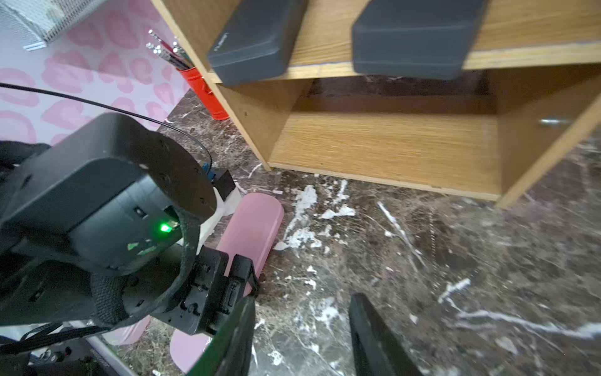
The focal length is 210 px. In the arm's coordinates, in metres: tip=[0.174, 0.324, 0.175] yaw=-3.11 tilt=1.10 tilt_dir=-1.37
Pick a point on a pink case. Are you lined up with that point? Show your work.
Pink case: pixel (251, 231)
Spot straight below the gripper: (348, 330)
Error right in the image ≈ -0.121 m
Error up in the image ≈ 0.113 m
Image right, in the arm's axes = (cos(yaw), sin(yaw)) = (cos(-3.11), sin(-3.11)) = (-1.000, -0.032)
Image up, in the arm's axes = (-sin(yaw), cos(yaw)) = (0.032, -1.000)
Move = error right · image right + error up · image up = -0.121 · (-1.000, -0.032) + 0.113 · (0.032, -1.000) = (0.125, -0.109) m
Goal = tip + move = (0.174, 0.324) + (0.125, -0.109) = (0.299, 0.215) m
Length of the move = √(0.125² + (-0.109)²) = 0.166 m
Lined up (within 0.02 m)? 0.166 ≥ 0.02, so no
